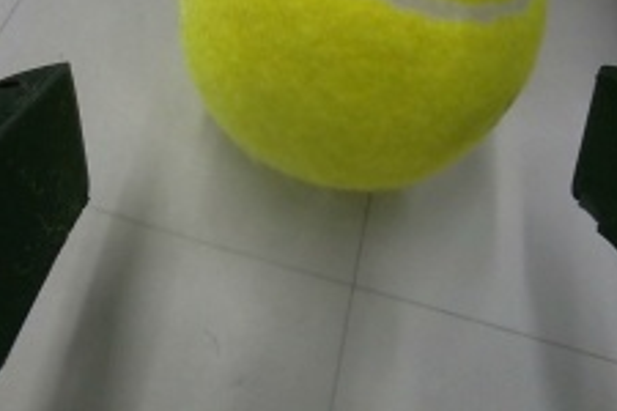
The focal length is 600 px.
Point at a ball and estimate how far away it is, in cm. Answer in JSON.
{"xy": [363, 4], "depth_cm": 8.1}
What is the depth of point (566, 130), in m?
0.156
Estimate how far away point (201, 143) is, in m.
0.134
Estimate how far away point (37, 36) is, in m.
0.139
